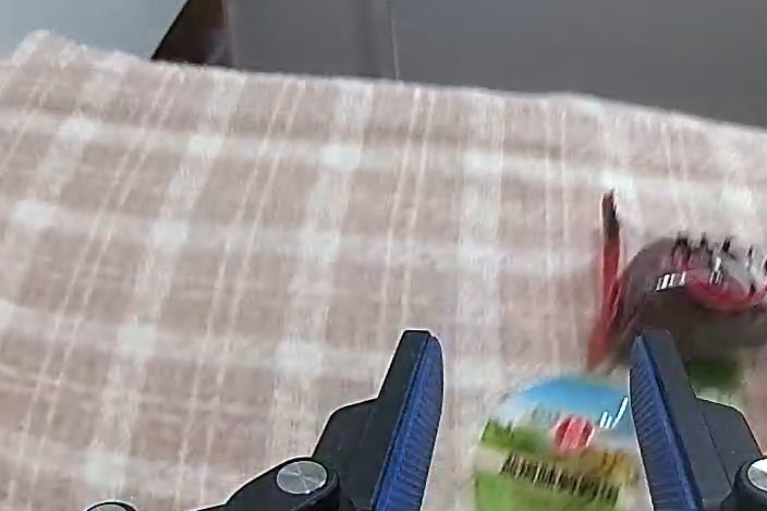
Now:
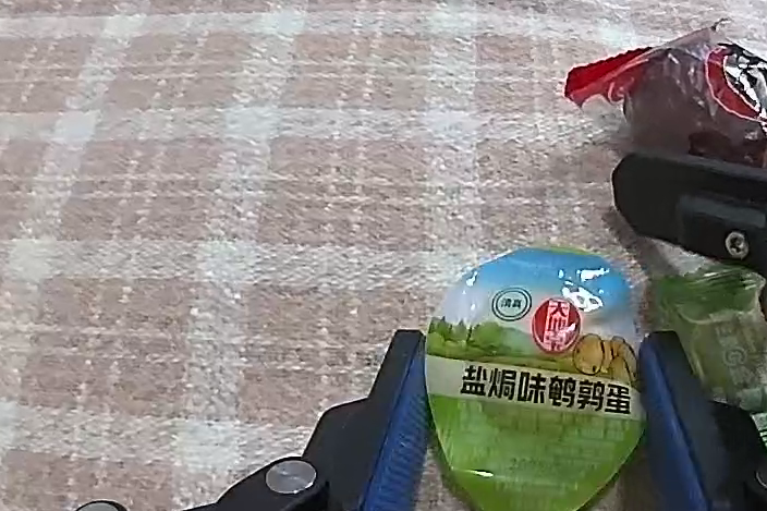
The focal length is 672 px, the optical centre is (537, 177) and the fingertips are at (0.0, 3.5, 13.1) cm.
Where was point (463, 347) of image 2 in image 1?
[496, 440]
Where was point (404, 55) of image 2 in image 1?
[442, 193]
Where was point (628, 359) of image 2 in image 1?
[625, 462]
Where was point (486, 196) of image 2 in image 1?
[503, 318]
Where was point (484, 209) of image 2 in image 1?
[501, 328]
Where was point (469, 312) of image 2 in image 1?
[503, 419]
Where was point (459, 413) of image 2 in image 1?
[494, 488]
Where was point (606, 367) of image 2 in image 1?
[606, 469]
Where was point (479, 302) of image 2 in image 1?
[512, 415]
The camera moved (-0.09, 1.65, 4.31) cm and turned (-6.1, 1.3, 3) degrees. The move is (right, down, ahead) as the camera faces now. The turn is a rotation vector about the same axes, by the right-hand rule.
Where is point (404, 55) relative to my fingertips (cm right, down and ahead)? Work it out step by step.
In image 1: (442, 193)
Lens distortion: small
With the camera's turn undone = (442, 193) rotated by (6.1, -1.3, -3) degrees = (425, 127)
Disparity in y = 127 − 55 = 72 px
Pixels from centre = 127 − 177 = -50 px
Depth = (focal length × move down − pixels from centre × move ahead) / disparity = (672 × 1.65 − (-50) × 4.31) / 72 = (1108.8 − (-215.5)) / 72 = 1324.3 / 72 = 18.4 cm
Right of the camera = (x − centre x) × depth / focal length = (404 − 537) × 18.4 / 672 = -3.6 cm
Down from the camera = (y − centre y) × depth / focal length = (55 − 177) × 18.4 / 672 = -3.3 cm
Offset = (right, down, depth) − fingertips = (-3.6, -3.3, 18.4) − (0.0, 3.5, 13.1) = (-3.6, -6.8, 5.3) cm
Is that point where the fingertips would close? no
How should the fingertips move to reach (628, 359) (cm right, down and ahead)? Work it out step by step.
In image 1: (625, 462)
Lens distortion: too large to triangulate
Estimated depth ≈ 11.4 cm
Right of the camera = (x − centre x) × depth / focal length = (628 − 537) × 11.4 / 672 = 1.5 cm
Down from the camera = (y − centre y) × depth / focal length = (359 − 177) × 11.4 / 672 = 3.1 cm
Offset = (right, down, depth) − fingertips = (1.5, 3.1, 11.4) − (0.0, 3.5, 13.1) = (1.5, -0.4, -1.7) cm
Is that point where the fingertips would close? yes
